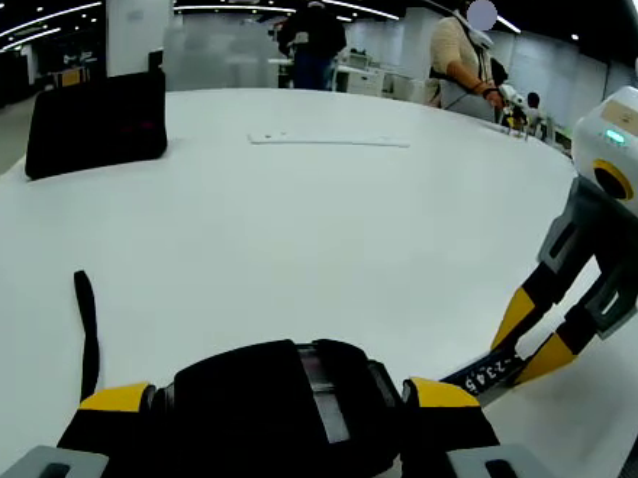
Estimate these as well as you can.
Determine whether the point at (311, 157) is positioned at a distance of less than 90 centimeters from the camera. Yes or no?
Yes.
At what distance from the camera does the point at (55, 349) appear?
13.3 centimeters.
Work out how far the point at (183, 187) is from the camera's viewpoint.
32.2 centimeters.
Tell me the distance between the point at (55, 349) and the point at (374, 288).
23.5 centimeters.
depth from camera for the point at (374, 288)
23.3 centimeters.
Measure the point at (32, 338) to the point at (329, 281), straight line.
22.8 centimeters.
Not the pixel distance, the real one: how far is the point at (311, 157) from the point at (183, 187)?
19.9 centimeters.
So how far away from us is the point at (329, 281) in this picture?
23.2 centimeters.
